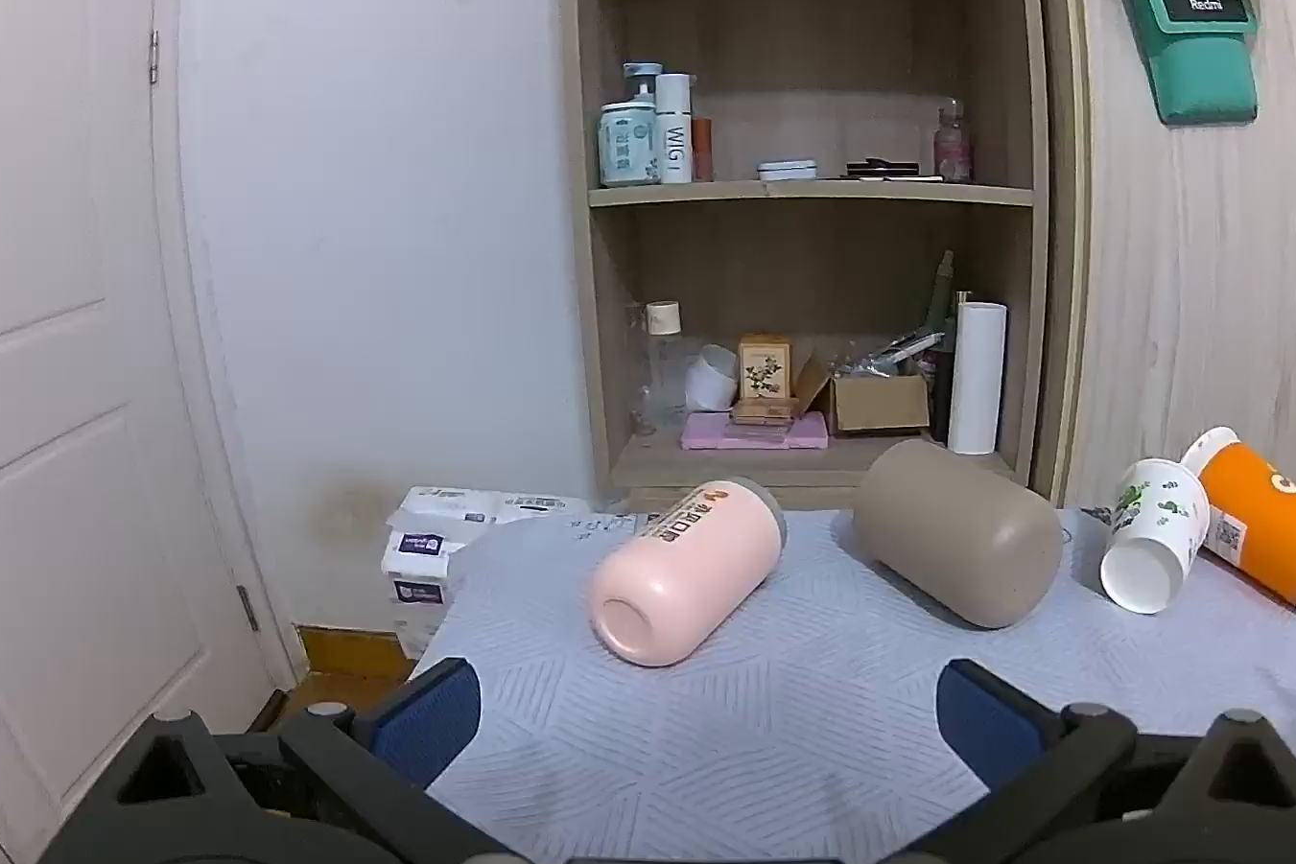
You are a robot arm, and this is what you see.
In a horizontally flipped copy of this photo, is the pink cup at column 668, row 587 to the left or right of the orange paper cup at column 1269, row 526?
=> Right
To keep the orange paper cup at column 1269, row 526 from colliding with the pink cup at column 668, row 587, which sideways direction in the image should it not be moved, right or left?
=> Left
